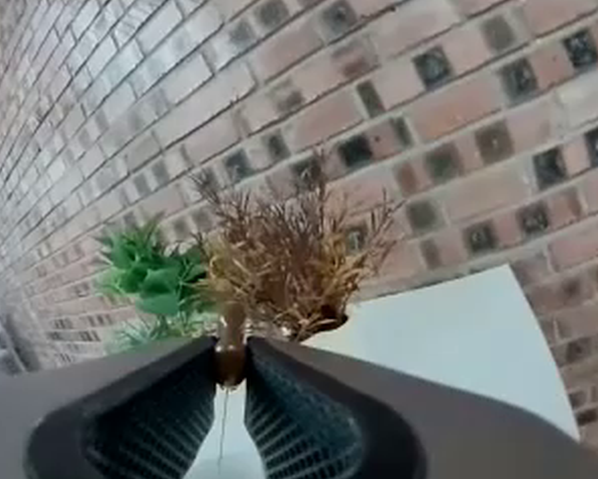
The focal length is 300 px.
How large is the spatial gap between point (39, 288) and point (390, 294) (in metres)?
1.358

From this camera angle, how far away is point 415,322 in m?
0.406

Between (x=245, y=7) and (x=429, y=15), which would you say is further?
(x=245, y=7)

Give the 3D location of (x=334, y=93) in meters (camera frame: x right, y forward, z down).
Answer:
(0.055, 0.403, -0.202)

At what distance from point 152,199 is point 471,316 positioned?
1.954 ft

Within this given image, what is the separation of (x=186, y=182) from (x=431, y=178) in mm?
419

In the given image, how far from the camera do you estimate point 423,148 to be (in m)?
0.398

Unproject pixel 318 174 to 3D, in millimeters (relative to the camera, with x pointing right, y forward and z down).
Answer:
(31, 459, -97)

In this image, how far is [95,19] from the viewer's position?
46.0 cm

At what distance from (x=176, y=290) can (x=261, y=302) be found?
156 millimetres

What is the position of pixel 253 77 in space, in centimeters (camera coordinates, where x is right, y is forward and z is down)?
(-6.4, 42.7, -25.0)

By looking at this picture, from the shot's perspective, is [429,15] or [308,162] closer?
[429,15]

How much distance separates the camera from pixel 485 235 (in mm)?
414

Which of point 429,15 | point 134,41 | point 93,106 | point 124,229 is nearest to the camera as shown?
point 429,15

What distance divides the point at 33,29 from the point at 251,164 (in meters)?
0.802

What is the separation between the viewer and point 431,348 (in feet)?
1.146

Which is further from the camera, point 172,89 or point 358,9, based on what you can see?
point 172,89

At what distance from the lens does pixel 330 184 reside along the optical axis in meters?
0.460

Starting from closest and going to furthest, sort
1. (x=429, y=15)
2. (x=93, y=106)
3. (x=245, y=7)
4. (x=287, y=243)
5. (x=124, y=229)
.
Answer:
(x=287, y=243), (x=429, y=15), (x=245, y=7), (x=93, y=106), (x=124, y=229)

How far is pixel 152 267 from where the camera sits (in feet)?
1.217

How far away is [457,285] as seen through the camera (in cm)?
43.4

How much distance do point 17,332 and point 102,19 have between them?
2071 millimetres

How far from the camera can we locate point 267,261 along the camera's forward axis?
27.0cm
